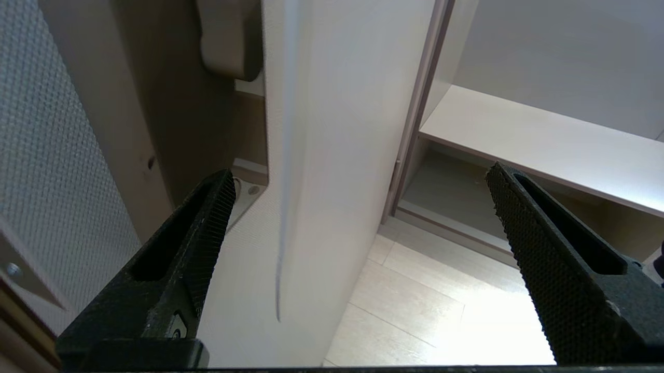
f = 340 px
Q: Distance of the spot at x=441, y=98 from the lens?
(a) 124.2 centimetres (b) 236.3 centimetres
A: (a) 124.2 centimetres
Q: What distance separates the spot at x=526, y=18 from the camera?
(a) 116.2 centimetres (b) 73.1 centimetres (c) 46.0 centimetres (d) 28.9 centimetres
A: (a) 116.2 centimetres
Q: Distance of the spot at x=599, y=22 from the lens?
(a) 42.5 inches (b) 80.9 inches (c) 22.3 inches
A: (a) 42.5 inches
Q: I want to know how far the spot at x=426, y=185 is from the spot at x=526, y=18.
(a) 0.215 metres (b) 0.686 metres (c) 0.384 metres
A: (b) 0.686 metres
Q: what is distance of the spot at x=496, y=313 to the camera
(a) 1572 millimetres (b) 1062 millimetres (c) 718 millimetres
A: (b) 1062 millimetres
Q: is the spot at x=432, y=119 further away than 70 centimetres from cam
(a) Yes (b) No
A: (a) Yes
